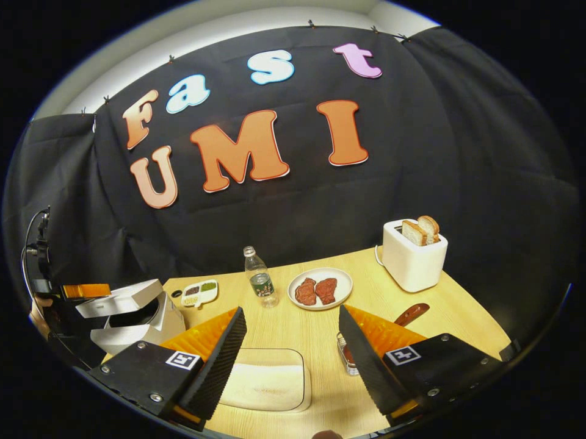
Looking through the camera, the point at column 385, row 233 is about 0.56 metres away.
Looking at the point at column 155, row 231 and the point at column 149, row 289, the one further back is the point at column 155, row 231.
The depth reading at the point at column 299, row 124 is 0.67 metres.
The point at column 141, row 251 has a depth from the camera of 0.90 metres.
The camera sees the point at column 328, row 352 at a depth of 0.33 metres.
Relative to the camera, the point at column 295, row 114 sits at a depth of 0.65 metres.
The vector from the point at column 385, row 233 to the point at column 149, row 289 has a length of 0.70 metres.
